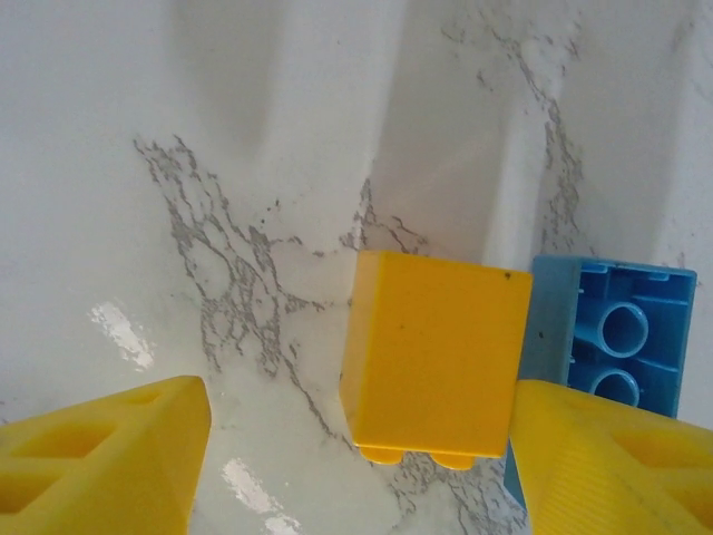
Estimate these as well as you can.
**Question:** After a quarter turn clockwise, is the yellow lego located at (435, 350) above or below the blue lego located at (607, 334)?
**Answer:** above

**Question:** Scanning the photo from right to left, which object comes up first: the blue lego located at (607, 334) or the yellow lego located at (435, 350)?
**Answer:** the blue lego

